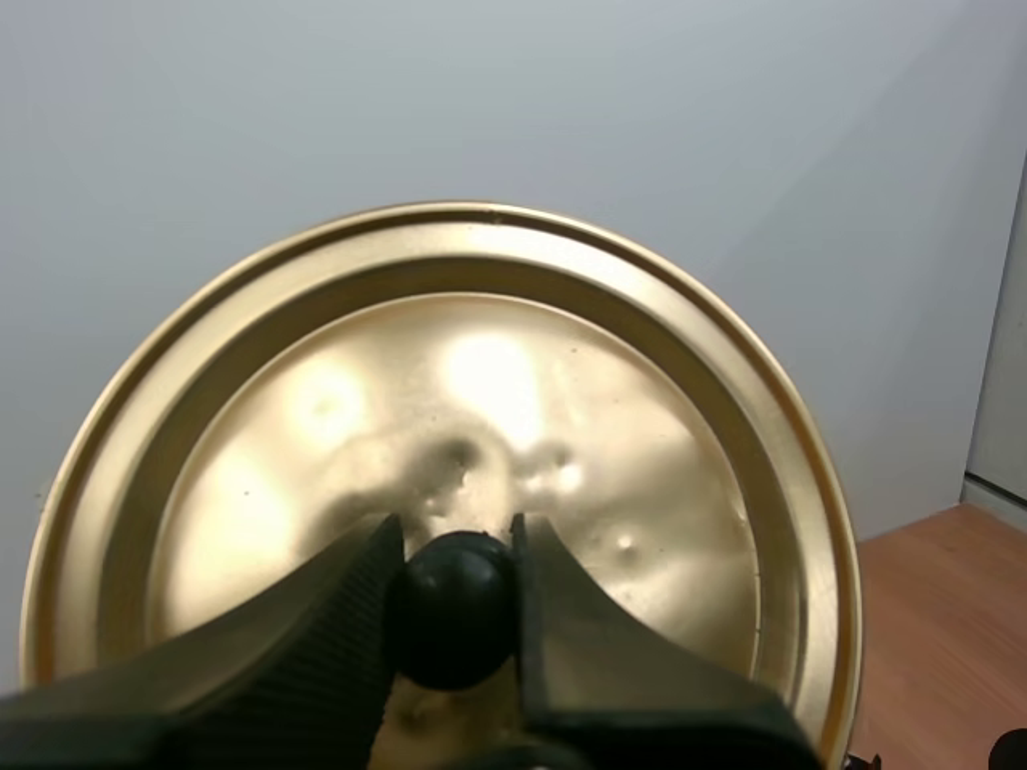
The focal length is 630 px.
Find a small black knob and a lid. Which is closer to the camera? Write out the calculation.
Small black knob: pixel (451, 602), depth ≈ 11.3 cm
Lid: pixel (446, 368), depth ≈ 15.5 cm
Depths: 11.3 < 15.5
Answer: small black knob
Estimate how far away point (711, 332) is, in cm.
15.2
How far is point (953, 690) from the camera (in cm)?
54.5
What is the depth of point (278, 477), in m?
0.147
